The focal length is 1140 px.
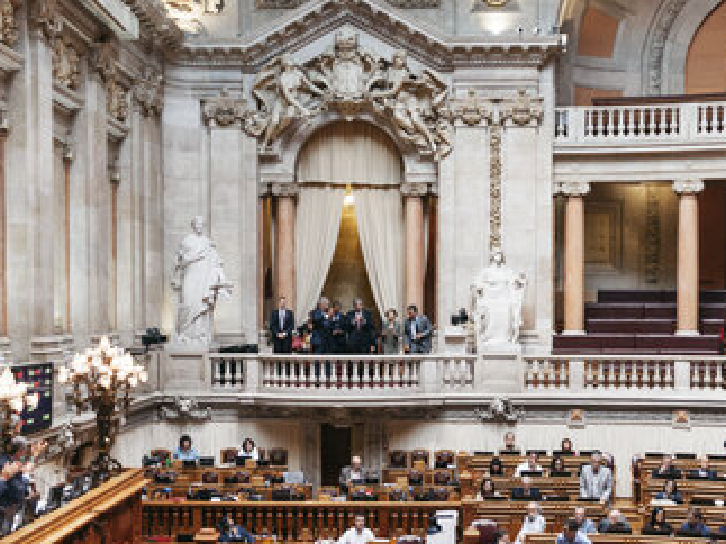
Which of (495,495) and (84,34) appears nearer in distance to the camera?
(495,495)

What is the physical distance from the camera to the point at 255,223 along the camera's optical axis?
76.5 feet

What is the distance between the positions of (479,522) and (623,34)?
15.3 meters

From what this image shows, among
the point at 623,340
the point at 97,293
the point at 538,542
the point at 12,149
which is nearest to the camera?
the point at 538,542

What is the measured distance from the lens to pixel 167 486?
16.3 m

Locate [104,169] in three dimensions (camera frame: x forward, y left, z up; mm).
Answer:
(19139, 4328, 1701)

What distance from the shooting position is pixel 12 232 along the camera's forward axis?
15647 mm

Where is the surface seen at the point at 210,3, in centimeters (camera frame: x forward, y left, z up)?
(2340, 311, 543)

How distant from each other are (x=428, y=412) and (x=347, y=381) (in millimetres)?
1639

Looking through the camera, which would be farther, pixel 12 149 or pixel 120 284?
pixel 120 284

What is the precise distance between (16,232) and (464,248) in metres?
10.1

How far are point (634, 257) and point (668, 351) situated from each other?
4.06 metres

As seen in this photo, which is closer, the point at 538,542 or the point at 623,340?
the point at 538,542

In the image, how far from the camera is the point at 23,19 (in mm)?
15778

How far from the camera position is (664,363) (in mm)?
20907

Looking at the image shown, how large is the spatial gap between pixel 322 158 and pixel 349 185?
2.58 feet

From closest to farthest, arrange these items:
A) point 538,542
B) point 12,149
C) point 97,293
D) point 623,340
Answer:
1. point 538,542
2. point 12,149
3. point 97,293
4. point 623,340

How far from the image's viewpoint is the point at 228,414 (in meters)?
20.8

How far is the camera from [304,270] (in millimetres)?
23836

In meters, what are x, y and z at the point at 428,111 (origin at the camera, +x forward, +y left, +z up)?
(23.09, -1.30, 3.21)

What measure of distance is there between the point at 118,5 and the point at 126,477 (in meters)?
9.54

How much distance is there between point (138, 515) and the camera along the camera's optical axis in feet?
38.4

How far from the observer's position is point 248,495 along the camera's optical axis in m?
15.6
